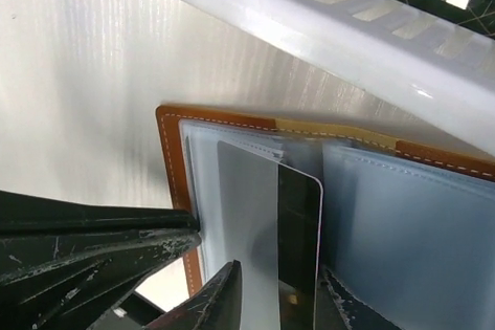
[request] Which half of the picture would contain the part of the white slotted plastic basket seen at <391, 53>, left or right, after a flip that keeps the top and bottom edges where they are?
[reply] left
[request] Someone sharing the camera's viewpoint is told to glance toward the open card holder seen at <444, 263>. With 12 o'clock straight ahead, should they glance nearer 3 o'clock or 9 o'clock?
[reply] 3 o'clock
